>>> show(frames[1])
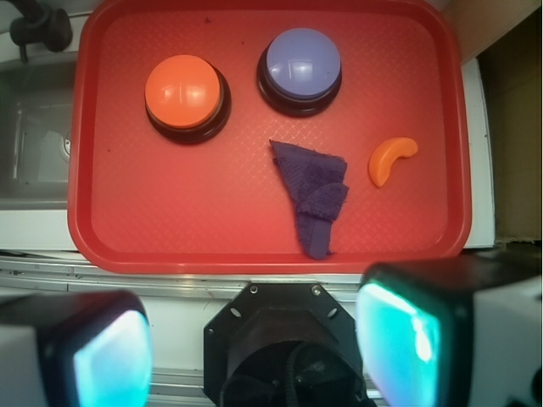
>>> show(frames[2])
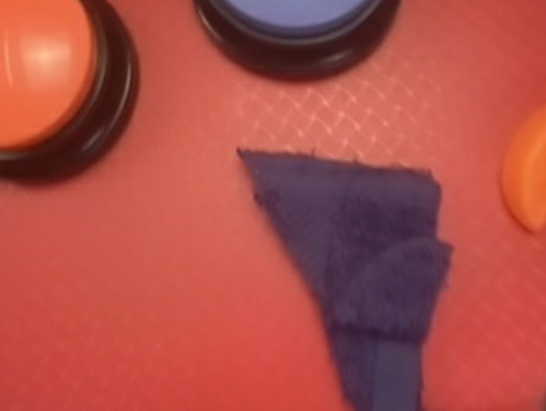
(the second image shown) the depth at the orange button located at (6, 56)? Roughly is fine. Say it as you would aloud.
twenty-three centimetres
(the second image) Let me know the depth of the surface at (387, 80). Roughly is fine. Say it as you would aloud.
twenty-six centimetres
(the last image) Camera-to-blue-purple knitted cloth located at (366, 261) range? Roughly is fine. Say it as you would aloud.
twenty-four centimetres
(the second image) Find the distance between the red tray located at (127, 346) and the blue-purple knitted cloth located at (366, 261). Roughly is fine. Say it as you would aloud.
eleven centimetres
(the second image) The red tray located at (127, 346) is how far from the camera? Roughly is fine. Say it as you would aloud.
twenty-six centimetres
